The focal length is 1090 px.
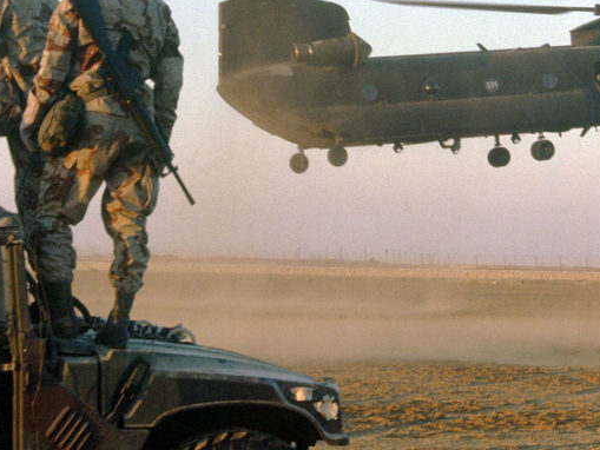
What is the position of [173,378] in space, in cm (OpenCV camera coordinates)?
(-54, 66, 473)

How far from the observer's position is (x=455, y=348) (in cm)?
2232

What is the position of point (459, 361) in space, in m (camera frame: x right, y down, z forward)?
(2.86, 2.45, 19.52)

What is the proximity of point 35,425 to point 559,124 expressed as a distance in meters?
21.6

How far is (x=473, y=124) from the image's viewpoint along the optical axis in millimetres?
23975

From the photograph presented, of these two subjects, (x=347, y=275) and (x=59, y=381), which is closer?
(x=59, y=381)

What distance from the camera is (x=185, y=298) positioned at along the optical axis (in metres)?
40.5

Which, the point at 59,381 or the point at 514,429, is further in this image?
the point at 514,429

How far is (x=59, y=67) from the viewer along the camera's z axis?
5562mm

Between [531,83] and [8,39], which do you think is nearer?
[8,39]

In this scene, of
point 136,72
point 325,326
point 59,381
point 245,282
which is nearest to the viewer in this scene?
point 59,381

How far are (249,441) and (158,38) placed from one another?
2.35 metres

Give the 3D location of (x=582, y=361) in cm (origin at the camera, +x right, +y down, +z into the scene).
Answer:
(520, 251, 1990)

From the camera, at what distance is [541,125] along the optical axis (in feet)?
80.7

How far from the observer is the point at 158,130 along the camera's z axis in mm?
5811

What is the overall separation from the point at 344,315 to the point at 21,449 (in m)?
28.6

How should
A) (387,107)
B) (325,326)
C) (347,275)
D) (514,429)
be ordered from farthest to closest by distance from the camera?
(347,275) → (325,326) → (387,107) → (514,429)

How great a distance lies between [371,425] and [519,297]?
29.7m

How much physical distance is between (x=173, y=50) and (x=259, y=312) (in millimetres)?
27589

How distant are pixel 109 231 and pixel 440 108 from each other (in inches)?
729

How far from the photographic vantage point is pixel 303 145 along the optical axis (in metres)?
24.1

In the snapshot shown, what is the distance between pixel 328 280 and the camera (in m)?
55.5

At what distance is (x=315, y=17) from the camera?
2425 cm
